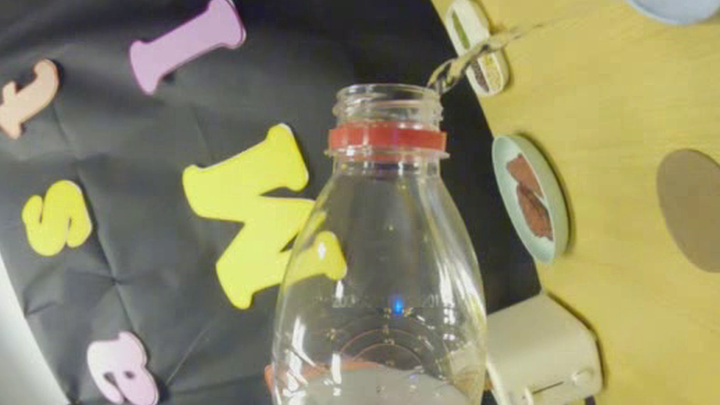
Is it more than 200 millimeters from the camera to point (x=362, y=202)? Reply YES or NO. NO.
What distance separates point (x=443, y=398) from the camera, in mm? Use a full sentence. Seen from the camera, point (x=443, y=398) lies at a depth of 92 millimeters.
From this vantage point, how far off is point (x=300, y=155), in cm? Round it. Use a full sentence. Point (x=300, y=155) sits 91 centimeters from the camera.
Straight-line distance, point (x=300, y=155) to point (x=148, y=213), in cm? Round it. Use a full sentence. Measured point to point, point (x=300, y=155) and point (x=148, y=213) are 43 centimeters apart.
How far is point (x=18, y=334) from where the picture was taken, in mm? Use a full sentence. Seen from the camera, point (x=18, y=334) lies at a depth of 1283 millimeters.
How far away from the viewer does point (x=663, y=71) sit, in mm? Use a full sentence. Point (x=663, y=71) sits 251 millimeters from the camera.
